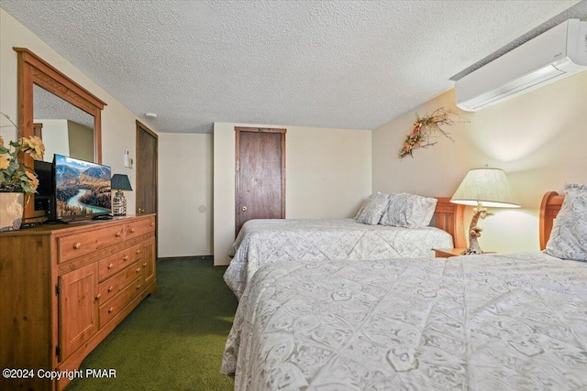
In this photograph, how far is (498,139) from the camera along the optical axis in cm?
222

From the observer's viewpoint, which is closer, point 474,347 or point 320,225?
point 474,347

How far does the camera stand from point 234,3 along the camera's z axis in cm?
150

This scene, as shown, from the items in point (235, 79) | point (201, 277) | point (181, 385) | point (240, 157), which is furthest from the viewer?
point (240, 157)

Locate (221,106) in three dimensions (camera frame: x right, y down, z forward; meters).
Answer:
(-0.93, -1.15, 3.28)

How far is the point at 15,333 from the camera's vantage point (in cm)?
136

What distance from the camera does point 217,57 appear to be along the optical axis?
2076mm

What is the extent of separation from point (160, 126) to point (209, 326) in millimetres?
3325

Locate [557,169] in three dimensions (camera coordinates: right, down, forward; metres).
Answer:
(1.85, -0.18, 1.78)

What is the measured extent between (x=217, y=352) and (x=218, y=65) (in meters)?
2.31

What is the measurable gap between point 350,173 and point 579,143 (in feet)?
9.65

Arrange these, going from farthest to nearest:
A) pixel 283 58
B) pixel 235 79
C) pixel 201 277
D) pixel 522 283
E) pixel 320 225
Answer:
pixel 201 277, pixel 320 225, pixel 235 79, pixel 283 58, pixel 522 283

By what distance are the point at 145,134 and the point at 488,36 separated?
14.2ft

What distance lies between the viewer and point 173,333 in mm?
2086

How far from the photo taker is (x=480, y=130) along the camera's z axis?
7.91 ft

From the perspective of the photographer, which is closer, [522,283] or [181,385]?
[522,283]

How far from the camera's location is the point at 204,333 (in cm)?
210

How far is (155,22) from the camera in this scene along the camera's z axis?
1662 mm

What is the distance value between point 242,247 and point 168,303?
3.43 feet

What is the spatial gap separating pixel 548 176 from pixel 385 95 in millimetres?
1684

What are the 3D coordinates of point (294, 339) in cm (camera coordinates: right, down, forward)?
(0, 36, 64)

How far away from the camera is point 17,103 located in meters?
1.69

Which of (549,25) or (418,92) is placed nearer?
(549,25)
